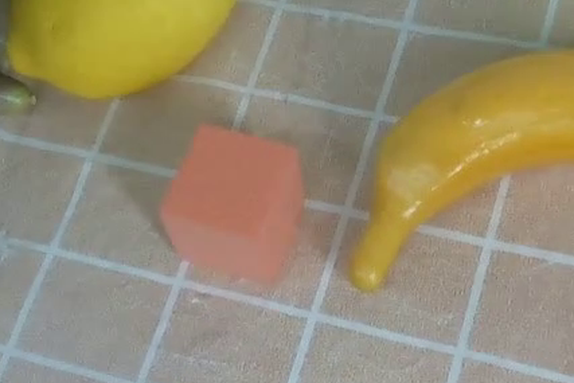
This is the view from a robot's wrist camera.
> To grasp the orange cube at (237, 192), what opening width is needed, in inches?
1.7in
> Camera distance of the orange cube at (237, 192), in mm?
387mm
